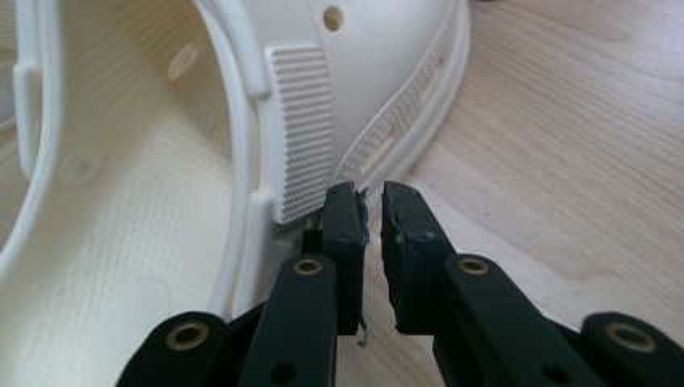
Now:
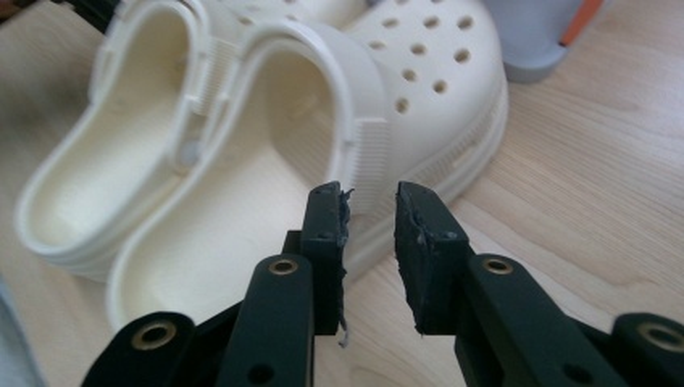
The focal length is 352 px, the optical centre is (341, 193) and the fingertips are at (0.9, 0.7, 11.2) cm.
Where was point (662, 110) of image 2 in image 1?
[658, 41]
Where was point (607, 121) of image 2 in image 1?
[587, 56]
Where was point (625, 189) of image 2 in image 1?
[598, 150]
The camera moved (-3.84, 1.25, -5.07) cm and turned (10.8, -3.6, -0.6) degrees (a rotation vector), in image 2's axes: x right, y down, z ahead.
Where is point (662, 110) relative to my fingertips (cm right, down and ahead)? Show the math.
Match in image 1: (658, 41)
Lens distortion: small
With the camera's turn undone = (658, 41) rotated by (-10.8, 3.6, 0.6) degrees = (680, 111)
Shift in x = 680 − 662 = 18 px
Pixels from centre = 680 − 341 = 339 px
Depth = (focal length × move right − pixels from centre × move ahead) ÷ shift = (352 × (-3.84) − 339 × (-5.07)) ÷ 18 = (-1351.68 − (-1718.73)) ÷ 18 = 367.05 ÷ 18 = 20.4 cm
Right of the camera ≈ 18.8 cm
Down from the camera ≈ -4.9 cm
From the fingertips = (right, down, depth) − fingertips = (18.8, -4.9, 20.4) − (0.9, 0.7, 11.2) = (17.9, -5.6, 9.2) cm
Between the fingers? no
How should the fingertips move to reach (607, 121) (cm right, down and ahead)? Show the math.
Match in image 1: (587, 56)
Lens distortion: small
With the camera's turn undone = (587, 56) rotated by (-10.8, 3.6, 0.6) degrees = (608, 126)
Shift in y = 126 − 121 = 5 px, too small to triangulate
Estimated depth ≈ 21.1 cm
Right of the camera ≈ 16.1 cm
Down from the camera ≈ -4.3 cm
From the fingertips = (right, down, depth) − fingertips = (16.1, -4.3, 21.1) − (0.9, 0.7, 11.2) = (15.2, -5.0, 9.9) cm
Between the fingers? no
